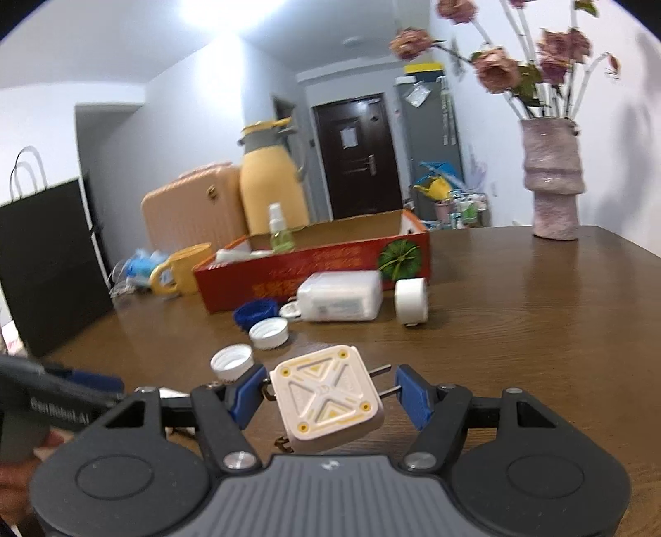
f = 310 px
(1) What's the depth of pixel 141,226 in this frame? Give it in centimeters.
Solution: 336.0
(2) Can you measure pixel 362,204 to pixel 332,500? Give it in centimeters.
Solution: 496.9
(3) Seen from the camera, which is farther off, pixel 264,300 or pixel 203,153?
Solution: pixel 203,153
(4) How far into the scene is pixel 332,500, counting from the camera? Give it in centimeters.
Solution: 4.5
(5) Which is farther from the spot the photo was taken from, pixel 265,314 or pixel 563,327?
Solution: pixel 265,314
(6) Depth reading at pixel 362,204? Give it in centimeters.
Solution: 474.9
